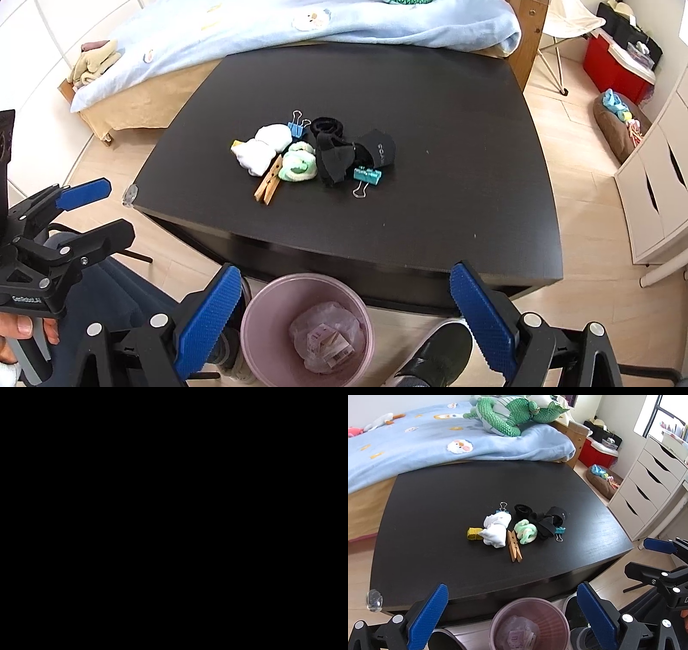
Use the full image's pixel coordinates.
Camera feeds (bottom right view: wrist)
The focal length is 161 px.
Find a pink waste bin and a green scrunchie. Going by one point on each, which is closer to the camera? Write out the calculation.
Pink waste bin: at (547, 612), depth ~ 42.9 cm
Green scrunchie: at (525, 531), depth ~ 26.9 cm
Depths: 26.9 < 42.9
Closer to the camera: green scrunchie
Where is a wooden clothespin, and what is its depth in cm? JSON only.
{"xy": [514, 546], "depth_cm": 26.8}
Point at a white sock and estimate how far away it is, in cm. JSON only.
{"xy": [495, 531], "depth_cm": 25.6}
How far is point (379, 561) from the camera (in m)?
0.22
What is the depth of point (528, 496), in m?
0.37
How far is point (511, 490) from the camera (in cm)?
37.7
